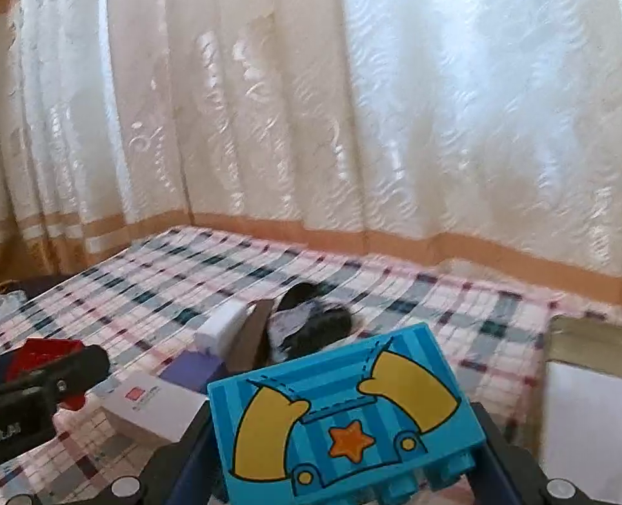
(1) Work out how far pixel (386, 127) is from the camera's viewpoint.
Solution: 36.4 cm
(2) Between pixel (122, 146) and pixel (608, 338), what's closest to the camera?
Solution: pixel (608, 338)
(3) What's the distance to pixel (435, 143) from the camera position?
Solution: 37.1 cm
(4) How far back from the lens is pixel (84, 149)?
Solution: 66.3 cm
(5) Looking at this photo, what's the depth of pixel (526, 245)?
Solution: 34.2 cm
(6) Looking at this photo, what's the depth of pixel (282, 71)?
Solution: 41.6 cm
